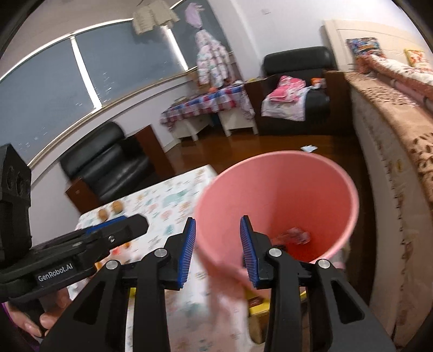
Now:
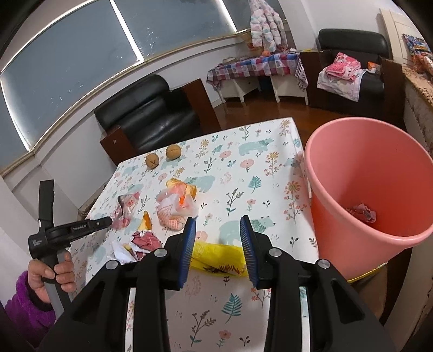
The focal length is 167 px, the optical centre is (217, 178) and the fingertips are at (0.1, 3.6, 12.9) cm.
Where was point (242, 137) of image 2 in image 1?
[167, 190]
